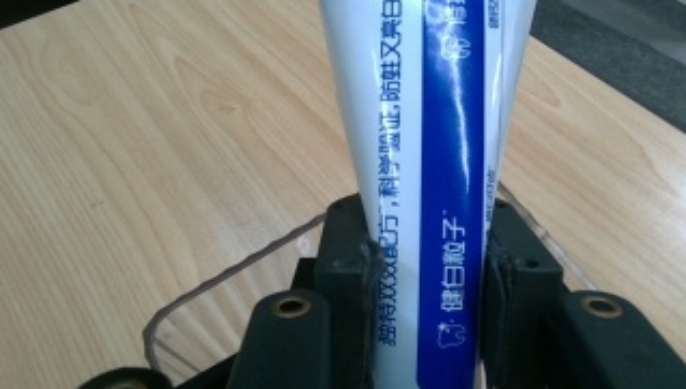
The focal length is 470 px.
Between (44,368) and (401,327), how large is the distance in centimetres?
19.5

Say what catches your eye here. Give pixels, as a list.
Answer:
- clear plastic container (203, 299)

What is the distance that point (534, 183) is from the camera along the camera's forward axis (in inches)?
9.94

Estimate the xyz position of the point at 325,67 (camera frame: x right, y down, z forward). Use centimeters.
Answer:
(-1.1, -8.3, 31.0)

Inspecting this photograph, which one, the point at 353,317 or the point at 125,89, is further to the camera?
the point at 125,89

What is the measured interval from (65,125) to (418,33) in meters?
0.275

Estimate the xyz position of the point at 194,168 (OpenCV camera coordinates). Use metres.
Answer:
(-0.082, -0.014, 0.266)

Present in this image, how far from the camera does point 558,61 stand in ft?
1.007

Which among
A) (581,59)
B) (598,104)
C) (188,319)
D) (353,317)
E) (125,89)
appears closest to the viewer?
(353,317)

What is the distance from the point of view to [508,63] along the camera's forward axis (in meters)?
0.079

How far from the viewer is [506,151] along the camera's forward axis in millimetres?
265

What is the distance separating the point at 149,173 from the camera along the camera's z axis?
0.870 feet

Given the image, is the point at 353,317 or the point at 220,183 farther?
the point at 220,183

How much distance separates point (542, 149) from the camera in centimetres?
26.6

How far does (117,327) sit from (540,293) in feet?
0.661

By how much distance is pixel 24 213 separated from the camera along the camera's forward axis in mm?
253

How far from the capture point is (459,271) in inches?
3.09
